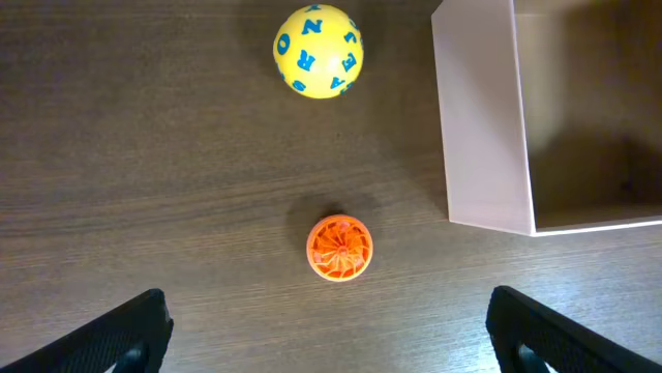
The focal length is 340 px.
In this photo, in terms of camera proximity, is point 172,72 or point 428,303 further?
point 428,303

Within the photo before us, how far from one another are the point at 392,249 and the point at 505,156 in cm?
12.1

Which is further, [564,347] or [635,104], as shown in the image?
[635,104]

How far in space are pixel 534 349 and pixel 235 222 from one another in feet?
0.778

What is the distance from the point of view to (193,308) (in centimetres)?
27.1

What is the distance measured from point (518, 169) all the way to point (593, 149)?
175 mm

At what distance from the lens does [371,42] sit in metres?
0.293

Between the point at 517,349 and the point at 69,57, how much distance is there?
1.132 ft

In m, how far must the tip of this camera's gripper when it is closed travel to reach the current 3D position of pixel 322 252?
0.163

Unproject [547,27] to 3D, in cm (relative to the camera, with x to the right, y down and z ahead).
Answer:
(20.1, -14.9, 31.0)

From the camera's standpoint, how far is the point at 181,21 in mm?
275

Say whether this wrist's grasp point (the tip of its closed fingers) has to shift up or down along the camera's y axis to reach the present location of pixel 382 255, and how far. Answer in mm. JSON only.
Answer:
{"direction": "down", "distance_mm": 25}

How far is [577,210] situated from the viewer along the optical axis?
28.5 cm

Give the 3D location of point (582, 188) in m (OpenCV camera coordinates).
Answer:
(0.234, 0.001, 0.310)

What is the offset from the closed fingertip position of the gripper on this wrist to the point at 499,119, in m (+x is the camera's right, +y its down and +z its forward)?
(0.109, -0.078, 0.122)

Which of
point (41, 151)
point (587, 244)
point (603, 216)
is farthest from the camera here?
point (587, 244)

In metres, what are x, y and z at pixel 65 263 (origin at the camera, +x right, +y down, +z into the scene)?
(-0.209, 0.060, 0.261)

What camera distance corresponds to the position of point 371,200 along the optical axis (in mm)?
290

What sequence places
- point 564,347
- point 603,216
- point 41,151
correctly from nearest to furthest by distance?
1. point 564,347
2. point 603,216
3. point 41,151

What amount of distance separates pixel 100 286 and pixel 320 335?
0.591ft

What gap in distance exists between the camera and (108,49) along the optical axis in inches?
10.55

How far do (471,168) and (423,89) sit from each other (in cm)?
8.7

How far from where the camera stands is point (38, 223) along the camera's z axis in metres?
0.259

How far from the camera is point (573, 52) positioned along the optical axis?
313 millimetres

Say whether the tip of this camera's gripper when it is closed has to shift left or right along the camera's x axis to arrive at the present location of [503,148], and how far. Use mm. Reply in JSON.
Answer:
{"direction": "right", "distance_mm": 111}

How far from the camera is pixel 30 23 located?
262mm
